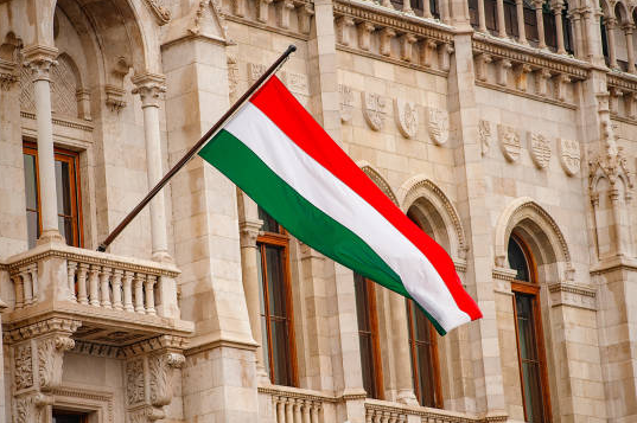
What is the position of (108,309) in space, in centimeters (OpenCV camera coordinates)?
(-289, 135, 2978)

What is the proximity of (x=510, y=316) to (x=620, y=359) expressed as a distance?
108 inches

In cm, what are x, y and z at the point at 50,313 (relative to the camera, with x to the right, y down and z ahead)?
(-359, 137, 2901)

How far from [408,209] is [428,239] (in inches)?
258

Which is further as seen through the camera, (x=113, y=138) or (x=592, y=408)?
(x=592, y=408)

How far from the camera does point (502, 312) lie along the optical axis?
39.8m

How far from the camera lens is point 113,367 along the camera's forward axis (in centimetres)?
3122

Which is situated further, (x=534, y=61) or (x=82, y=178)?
(x=534, y=61)

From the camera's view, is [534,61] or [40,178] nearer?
[40,178]

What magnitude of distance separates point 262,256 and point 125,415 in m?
6.06

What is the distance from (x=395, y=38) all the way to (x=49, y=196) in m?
11.2

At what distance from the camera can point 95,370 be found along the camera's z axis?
3095 cm

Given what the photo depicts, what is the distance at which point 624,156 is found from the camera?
1675 inches

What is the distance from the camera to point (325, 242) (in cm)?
3125

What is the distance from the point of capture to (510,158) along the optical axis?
4080cm

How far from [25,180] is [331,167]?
4.43 metres

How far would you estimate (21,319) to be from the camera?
1155 inches

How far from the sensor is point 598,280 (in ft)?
138

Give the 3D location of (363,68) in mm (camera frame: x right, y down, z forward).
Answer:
(806, -2565, 38683)

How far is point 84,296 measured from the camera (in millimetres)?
29700

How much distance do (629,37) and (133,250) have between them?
15.8 m
